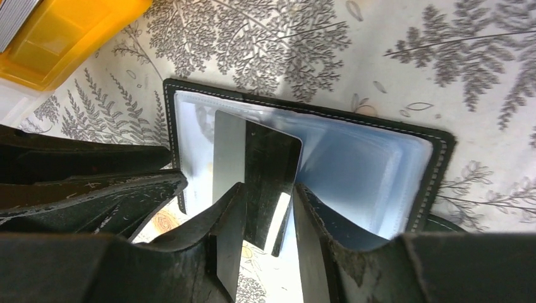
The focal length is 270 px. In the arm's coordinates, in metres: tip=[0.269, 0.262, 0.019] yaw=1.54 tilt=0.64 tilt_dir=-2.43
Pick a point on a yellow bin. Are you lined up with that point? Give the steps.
Yellow bin: at (69, 26)
Where the gripper would land, going straight down: (276, 181)
Gap right in the image ≈ -0.098 m
Gap up in the image ≈ 0.082 m
Image right, in the arm's axes = (cos(yaw), sin(yaw)) = (cos(1.54), sin(1.54)) = (0.031, 1.000)
Image up, in the arm's axes = (-sin(yaw), cos(yaw)) = (-1.000, 0.031)
Move = gap right × image right + gap up × image up = -0.098 × (0.031, 1.000) + 0.082 × (-1.000, 0.031) = (-0.085, -0.095) m
Goal = tip + move = (0.269, 0.262) + (-0.085, -0.095) = (0.184, 0.167) m
Length of the move = √((-0.085)² + (-0.095)²) = 0.127 m
Lined up (within 0.02 m)? 0.127 ≥ 0.02, so no
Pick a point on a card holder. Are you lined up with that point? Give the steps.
Card holder: at (375, 162)
Where the gripper would land, going straight down: (276, 181)
Gap right in the image ≈ 0.050 m
Gap up in the image ≈ 0.021 m
Image right, in the arm's axes = (cos(yaw), sin(yaw)) = (cos(1.54), sin(1.54)) = (0.031, 1.000)
Image up, in the arm's axes = (-sin(yaw), cos(yaw)) = (-1.000, 0.031)
Move = gap right × image right + gap up × image up = 0.050 × (0.031, 1.000) + 0.021 × (-1.000, 0.031) = (-0.019, 0.051) m
Goal = tip + move = (0.269, 0.262) + (-0.019, 0.051) = (0.250, 0.313) m
Length of the move = √((-0.019)² + 0.051²) = 0.054 m
Lined up (within 0.02 m)? 0.054 ≥ 0.02, so no
